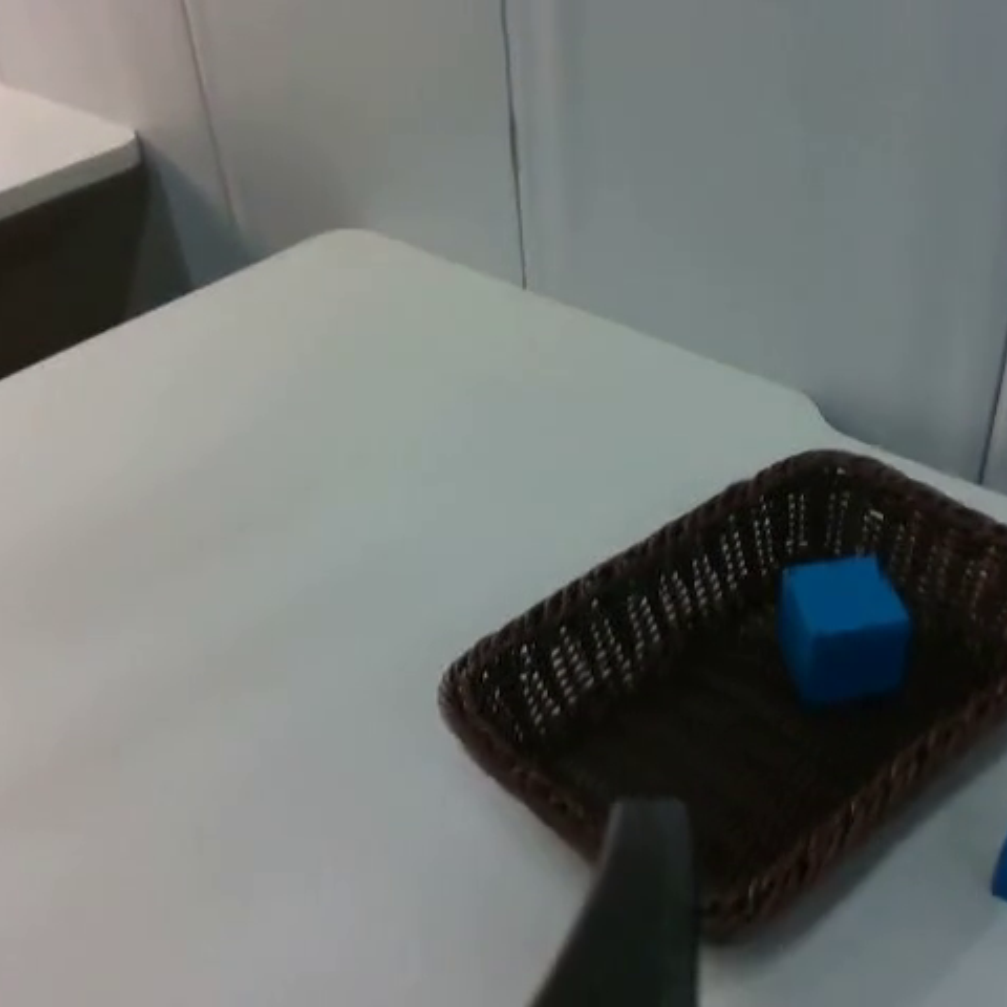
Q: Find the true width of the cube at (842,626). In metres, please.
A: 0.068 m
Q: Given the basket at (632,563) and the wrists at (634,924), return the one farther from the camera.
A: the basket
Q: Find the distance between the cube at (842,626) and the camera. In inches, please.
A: 23.8 in
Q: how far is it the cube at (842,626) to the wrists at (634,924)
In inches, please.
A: 20.9 in
